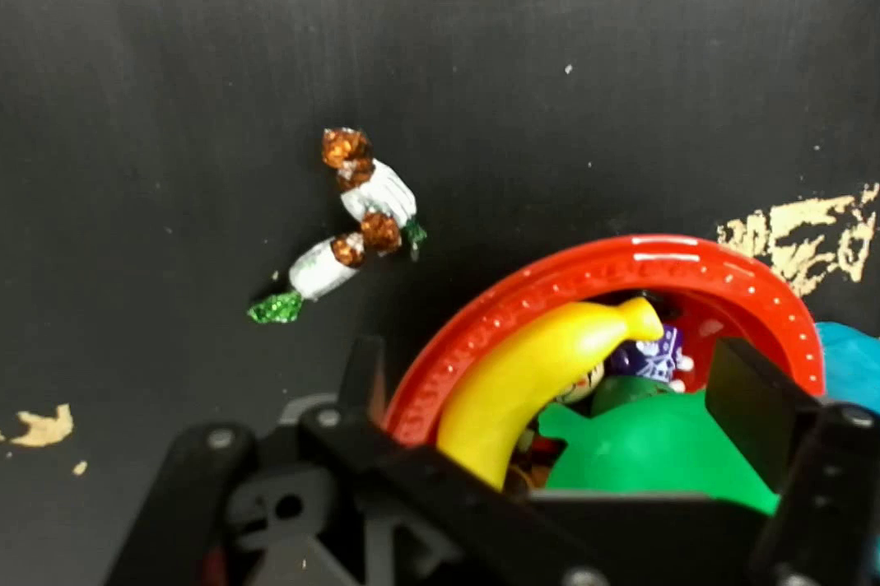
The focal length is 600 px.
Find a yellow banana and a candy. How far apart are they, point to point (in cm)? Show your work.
Yellow banana: at (560, 346), depth ≈ 19.9 cm
Candy: at (325, 266), depth ≈ 21.3 cm
Difference across the image ≈ 8.4 cm
Depth difference = 21.3 − 19.9 = 1.4 cm
Distance = √(difference across the image² + depth difference²) = √(8.4² + 1.4²) = 8.5 cm
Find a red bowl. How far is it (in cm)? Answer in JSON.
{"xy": [735, 300], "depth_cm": 20.5}
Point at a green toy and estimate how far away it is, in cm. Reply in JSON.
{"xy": [654, 447], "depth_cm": 18.2}
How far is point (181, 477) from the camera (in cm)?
9.7
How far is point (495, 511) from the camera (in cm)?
8.4
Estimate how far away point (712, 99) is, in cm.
22.9
